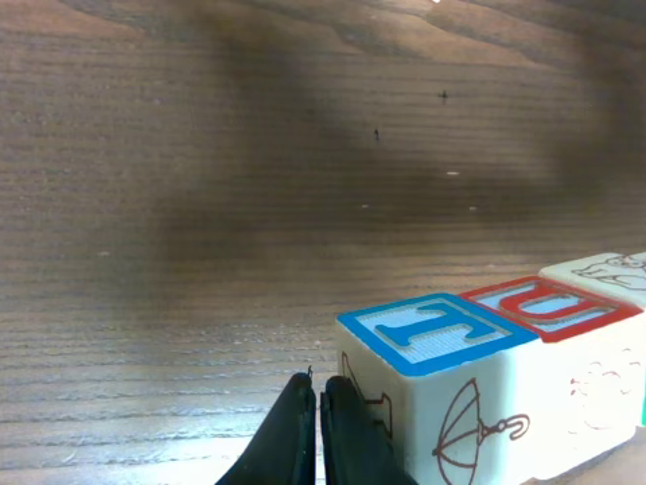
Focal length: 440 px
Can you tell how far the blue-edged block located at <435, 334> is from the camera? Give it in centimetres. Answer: 8.7
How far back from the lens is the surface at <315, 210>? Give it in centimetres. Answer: 17.8
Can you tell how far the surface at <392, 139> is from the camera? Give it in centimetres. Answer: 18.8
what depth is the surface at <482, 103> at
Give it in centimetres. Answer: 20.0
